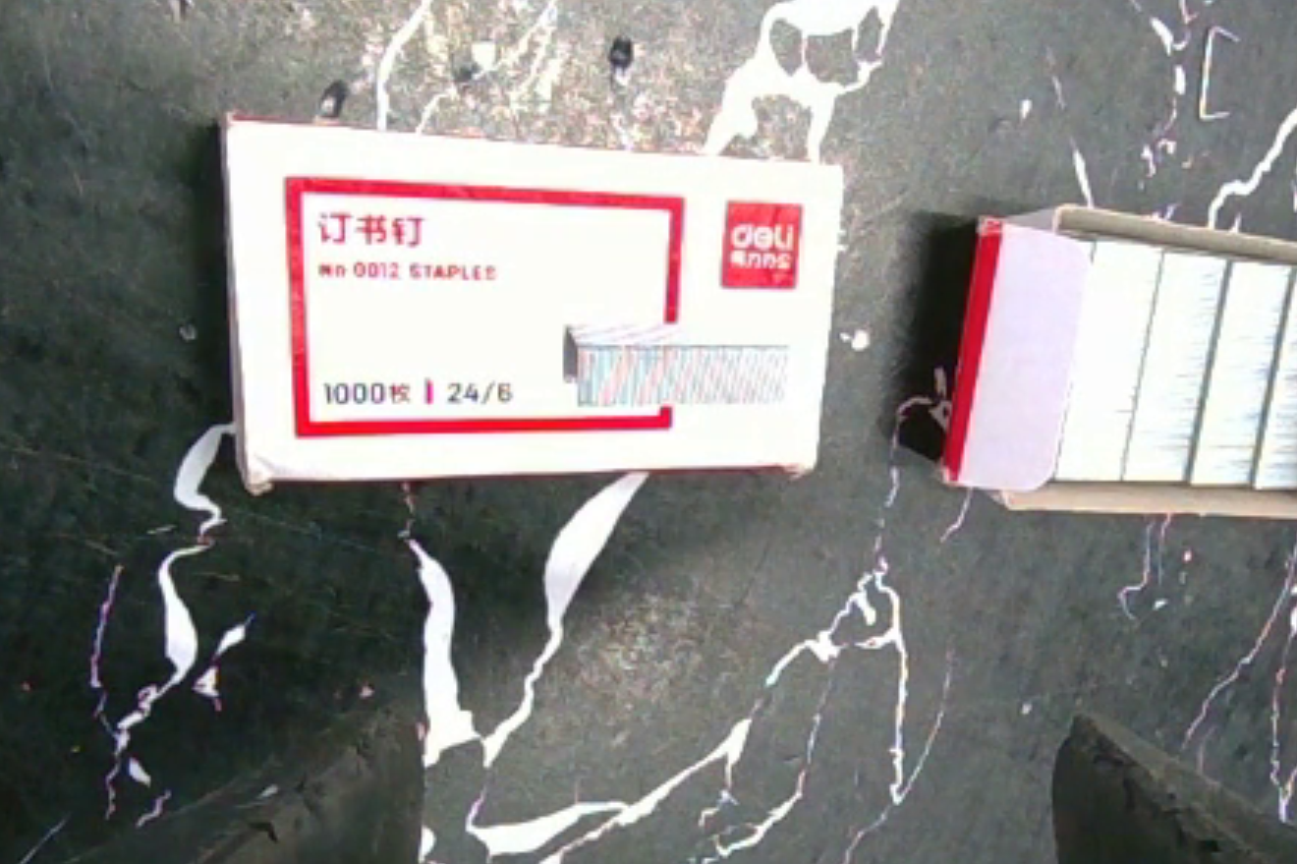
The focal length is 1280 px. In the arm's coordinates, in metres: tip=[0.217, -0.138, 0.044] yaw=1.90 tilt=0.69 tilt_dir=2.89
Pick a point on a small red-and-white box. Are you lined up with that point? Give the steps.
Small red-and-white box: at (520, 308)
Spot straight below the gripper: (638, 648)
Error right in the picture: about -0.019 m
Error up in the picture: about 0.049 m
Picture right, in the arm's axes = (cos(yaw), sin(yaw)) = (cos(1.90), sin(1.90)) = (-0.323, 0.946)
Picture up, in the arm's axes = (-sin(yaw), cos(yaw)) = (-0.946, -0.323)
Move = error right * picture right + error up * picture up = -0.019 * (-0.323, 0.946) + 0.049 * (-0.946, -0.323) = (-0.040, -0.034) m
Target = tip + move = (0.217, -0.138) + (-0.040, -0.034) = (0.177, -0.172) m
Distance to move = sqrt((-0.040)^2 + (-0.034)^2) = 0.052 m
Lined up (within 0.02 m)? 0.052 >= 0.02, so no
